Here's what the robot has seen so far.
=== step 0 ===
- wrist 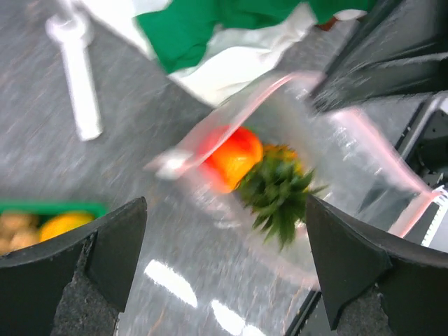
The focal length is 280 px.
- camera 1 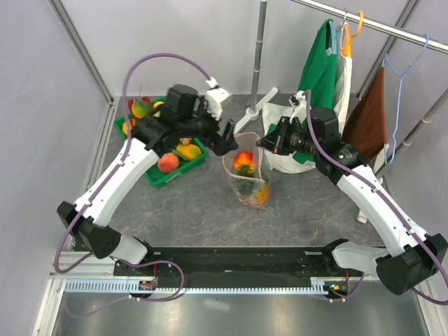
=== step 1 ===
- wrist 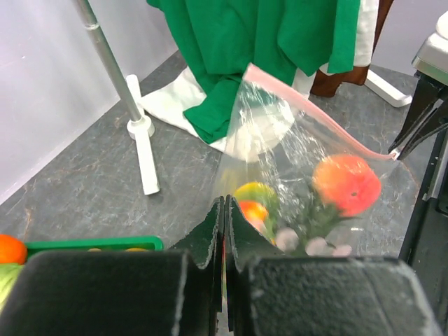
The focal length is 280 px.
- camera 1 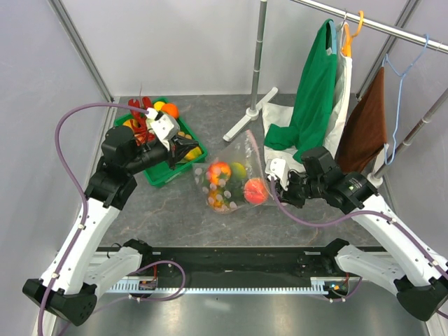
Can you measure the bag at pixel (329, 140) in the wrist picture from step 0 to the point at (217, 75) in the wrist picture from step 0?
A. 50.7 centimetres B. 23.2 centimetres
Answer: B
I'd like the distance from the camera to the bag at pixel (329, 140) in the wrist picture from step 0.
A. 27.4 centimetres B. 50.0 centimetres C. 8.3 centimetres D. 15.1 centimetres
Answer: B
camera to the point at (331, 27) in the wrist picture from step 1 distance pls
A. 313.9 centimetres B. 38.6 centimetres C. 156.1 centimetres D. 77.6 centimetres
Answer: B
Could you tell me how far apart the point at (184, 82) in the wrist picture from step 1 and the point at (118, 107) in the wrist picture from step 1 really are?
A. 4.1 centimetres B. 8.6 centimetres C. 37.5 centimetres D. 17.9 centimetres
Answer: D
